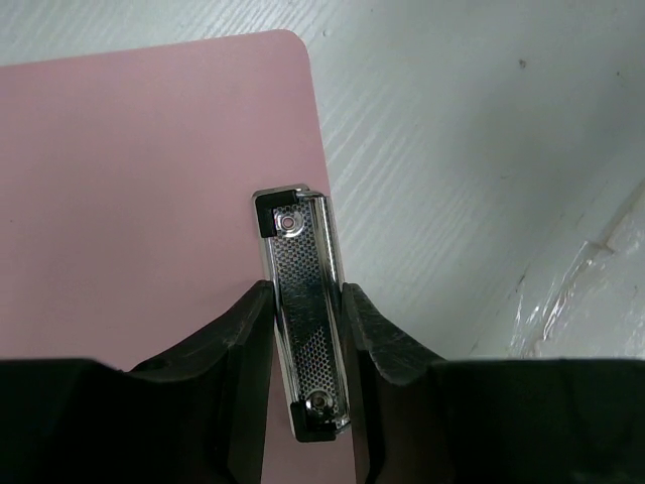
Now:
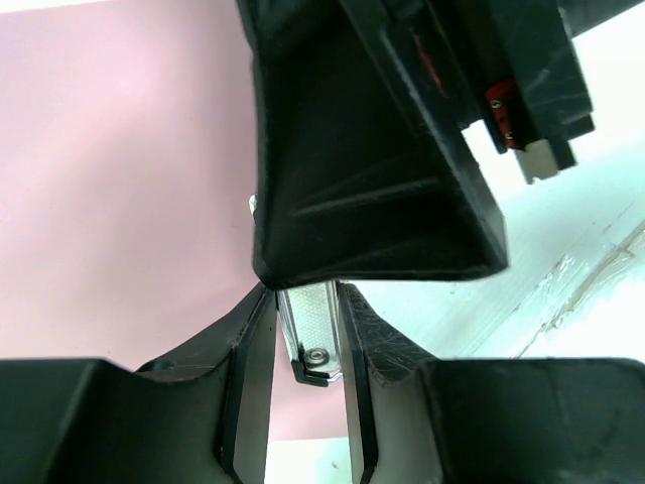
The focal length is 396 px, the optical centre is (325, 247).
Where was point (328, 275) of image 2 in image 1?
moved
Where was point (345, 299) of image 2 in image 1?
on the gripper
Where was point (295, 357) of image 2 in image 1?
moved
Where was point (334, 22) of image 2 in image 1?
moved
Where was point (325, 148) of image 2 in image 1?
moved
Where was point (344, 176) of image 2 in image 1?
moved
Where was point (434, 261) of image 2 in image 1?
moved
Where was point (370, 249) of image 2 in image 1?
moved
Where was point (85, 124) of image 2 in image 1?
out of view
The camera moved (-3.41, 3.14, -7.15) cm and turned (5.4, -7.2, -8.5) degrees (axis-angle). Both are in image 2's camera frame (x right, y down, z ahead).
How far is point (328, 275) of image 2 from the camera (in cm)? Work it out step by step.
Same point in image 1: it moved, so can't triangulate
Depth ≈ 11.6 cm
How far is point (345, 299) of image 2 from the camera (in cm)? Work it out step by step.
Same point in image 1: it moves with the camera, so can't triangulate
Depth ≈ 12.6 cm
